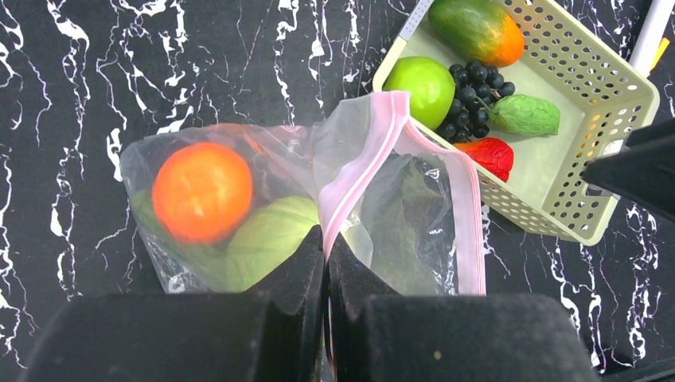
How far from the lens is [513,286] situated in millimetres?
431

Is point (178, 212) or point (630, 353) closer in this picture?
point (178, 212)

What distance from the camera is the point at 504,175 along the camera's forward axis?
371 millimetres

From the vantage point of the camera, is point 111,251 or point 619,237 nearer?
point 111,251

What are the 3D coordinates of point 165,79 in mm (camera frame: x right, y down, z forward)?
(-170, -117, 350)

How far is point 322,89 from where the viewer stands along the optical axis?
38.8 centimetres

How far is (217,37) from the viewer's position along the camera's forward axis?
364mm

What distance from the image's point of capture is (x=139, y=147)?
0.339m

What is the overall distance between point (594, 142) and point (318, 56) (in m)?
0.357

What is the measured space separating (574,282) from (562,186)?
13.3 centimetres

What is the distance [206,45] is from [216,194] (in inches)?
7.40

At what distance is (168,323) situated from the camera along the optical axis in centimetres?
3.2

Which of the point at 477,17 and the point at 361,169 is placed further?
the point at 477,17

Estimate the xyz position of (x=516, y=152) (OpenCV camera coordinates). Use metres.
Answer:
(0.237, -0.054, 0.438)

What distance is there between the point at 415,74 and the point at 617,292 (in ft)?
1.387

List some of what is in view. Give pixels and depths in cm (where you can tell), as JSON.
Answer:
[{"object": "pale green cabbage", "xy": [267, 237]}, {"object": "pink zipper", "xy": [373, 147], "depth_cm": 12.9}, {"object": "mango", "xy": [478, 27], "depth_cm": 37.5}]

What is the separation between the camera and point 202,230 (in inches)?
10.67

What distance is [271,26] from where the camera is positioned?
378 mm
